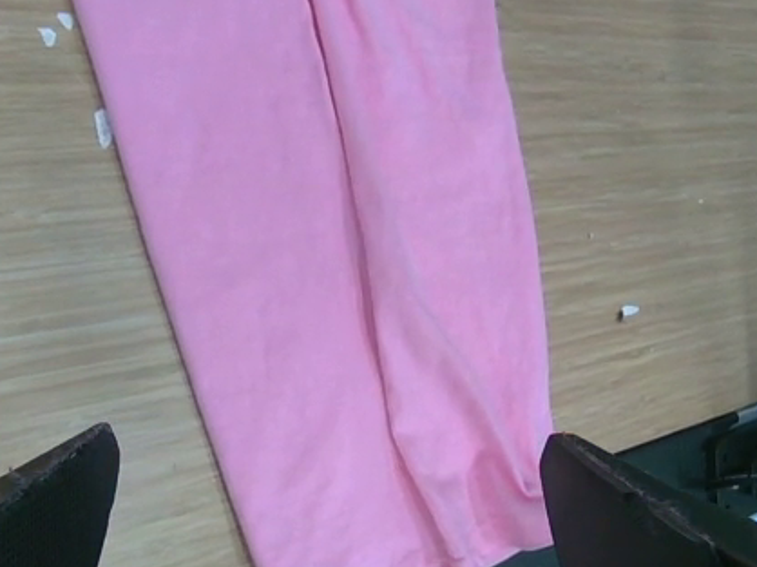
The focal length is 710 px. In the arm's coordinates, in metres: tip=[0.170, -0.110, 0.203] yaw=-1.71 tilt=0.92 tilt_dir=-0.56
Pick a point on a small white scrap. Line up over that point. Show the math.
Small white scrap: pixel (102, 116)
Going straight down, the gripper lands at: (133, 363)
Gap right in the image ≈ -0.012 m
Gap up in the image ≈ 0.107 m
Image right, in the arm's axes = (cos(yaw), sin(yaw)) = (cos(-1.71), sin(-1.71)) = (-0.139, -0.990)
Image up, in the arm's axes = (-sin(yaw), cos(yaw)) = (0.990, -0.139)
Move = gap right × image right + gap up × image up = -0.012 × (-0.139, -0.990) + 0.107 × (0.990, -0.139) = (0.108, -0.003) m
Goal = tip + move = (0.170, -0.110) + (0.108, -0.003) = (0.278, -0.113) m
Distance to move = √(0.108² + (-0.003)²) = 0.108 m
Lined up before moving (within 0.02 m)? 0.108 ≥ 0.02, so no
